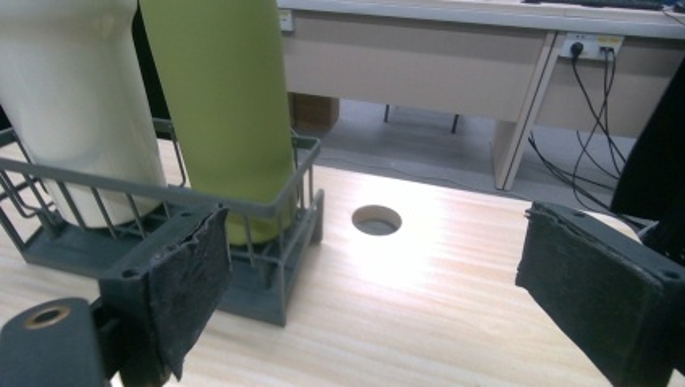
Q1. Locate a bottle with one point. It may not be in the frame, in which case answer "null".
A1. (222, 105)

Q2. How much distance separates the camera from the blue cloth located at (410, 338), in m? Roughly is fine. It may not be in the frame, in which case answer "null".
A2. null

Q3. What's the depth of point (336, 36) in this frame, in m? Roughly is fine.
A3. I'd estimate 1.4 m.

